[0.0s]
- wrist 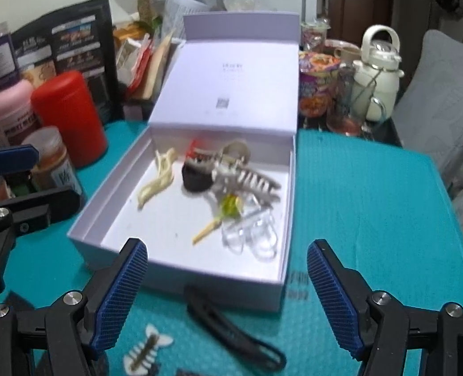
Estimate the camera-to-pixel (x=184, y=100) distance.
40.7 cm
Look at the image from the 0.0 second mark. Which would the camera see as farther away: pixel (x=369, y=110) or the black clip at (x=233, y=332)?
pixel (x=369, y=110)
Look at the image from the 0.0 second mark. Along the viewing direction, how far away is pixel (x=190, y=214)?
33.9 cm
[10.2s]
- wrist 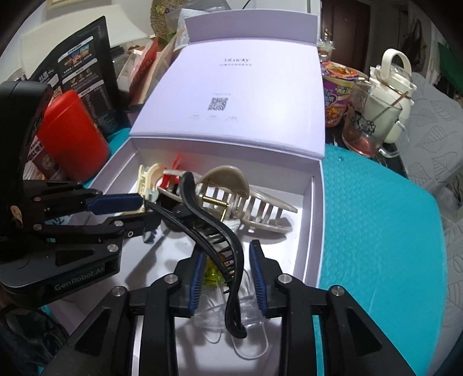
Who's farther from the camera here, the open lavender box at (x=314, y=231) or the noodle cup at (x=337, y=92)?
the noodle cup
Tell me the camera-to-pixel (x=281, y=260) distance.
14.8 cm
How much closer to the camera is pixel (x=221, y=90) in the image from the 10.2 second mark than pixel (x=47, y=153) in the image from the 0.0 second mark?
10.0 cm
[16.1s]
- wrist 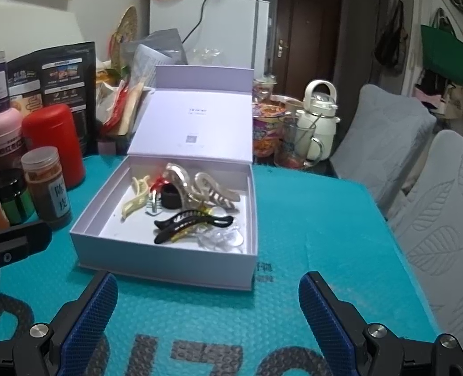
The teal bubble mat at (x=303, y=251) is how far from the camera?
37.5 cm
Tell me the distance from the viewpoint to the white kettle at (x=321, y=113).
60.2 cm
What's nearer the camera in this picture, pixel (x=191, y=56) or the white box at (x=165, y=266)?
the white box at (x=165, y=266)
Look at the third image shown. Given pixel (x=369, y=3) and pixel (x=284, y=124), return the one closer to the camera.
pixel (x=284, y=124)
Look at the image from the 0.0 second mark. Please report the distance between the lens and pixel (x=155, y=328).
23.3 cm
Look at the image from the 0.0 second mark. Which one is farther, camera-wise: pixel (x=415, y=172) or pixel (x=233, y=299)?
pixel (x=415, y=172)
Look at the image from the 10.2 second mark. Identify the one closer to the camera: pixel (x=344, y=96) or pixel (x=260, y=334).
pixel (x=260, y=334)
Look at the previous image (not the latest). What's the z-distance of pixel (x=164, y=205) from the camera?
16.6 cm
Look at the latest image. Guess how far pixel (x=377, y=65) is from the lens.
246.1 cm
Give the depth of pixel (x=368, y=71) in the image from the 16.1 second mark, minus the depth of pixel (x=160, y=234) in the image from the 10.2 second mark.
249.2 cm
